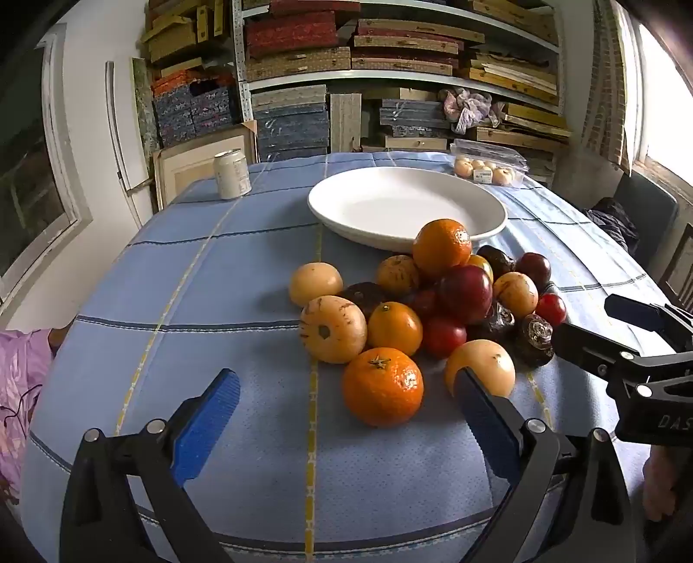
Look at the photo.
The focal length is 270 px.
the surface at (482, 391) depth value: 3.4 inches.
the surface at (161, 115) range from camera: 40.1 inches.
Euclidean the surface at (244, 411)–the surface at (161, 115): 70.0 inches.
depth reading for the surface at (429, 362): 6.9 inches.
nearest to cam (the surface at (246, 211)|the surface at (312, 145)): The surface at (246, 211).
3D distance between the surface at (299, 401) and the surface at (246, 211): 13.1 inches.
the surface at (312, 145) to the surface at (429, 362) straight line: 54.9 inches.
